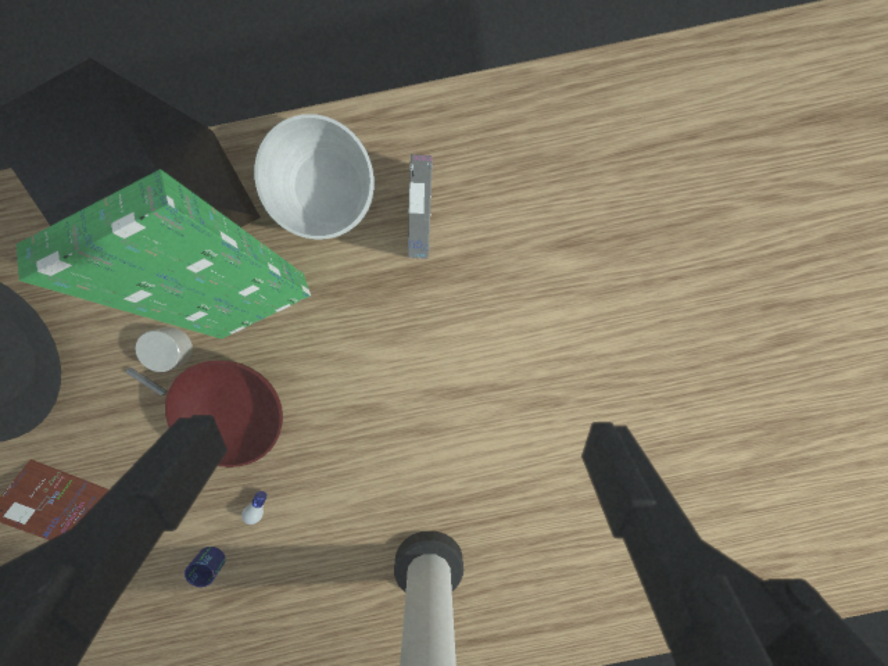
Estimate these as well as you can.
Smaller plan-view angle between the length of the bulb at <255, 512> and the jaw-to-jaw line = 64 deg
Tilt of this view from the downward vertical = 12 deg
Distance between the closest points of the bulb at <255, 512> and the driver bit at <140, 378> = 0.158 m
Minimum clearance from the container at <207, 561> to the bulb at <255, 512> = 0.068 m
